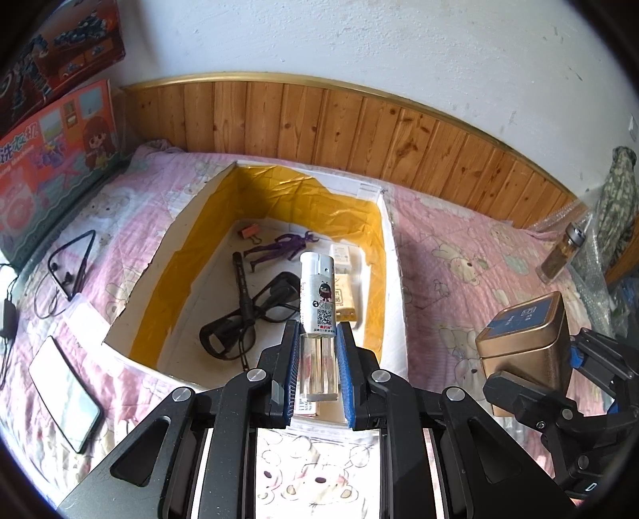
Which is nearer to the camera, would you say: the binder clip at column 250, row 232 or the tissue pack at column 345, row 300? The tissue pack.
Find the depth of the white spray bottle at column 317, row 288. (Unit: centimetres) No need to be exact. 13 cm.
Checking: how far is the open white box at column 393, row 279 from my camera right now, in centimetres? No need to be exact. 23 cm.
